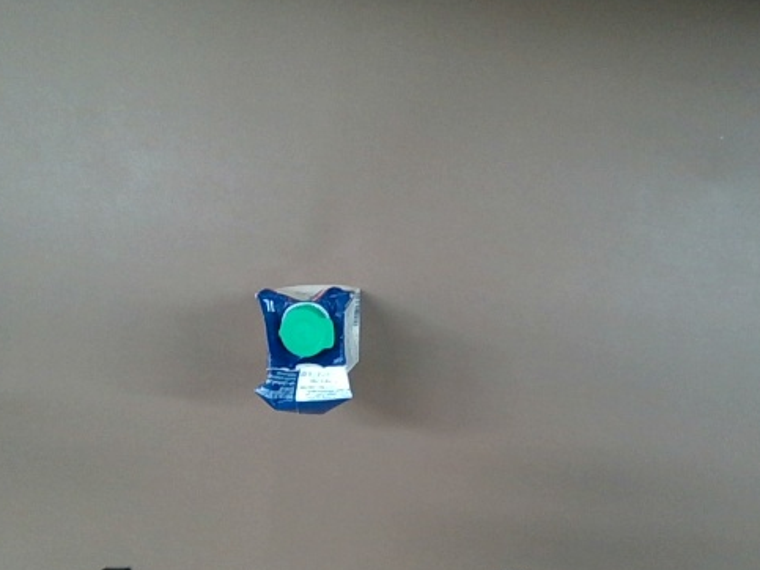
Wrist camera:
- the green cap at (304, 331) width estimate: 3.4 centimetres
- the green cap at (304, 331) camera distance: 38.1 centimetres
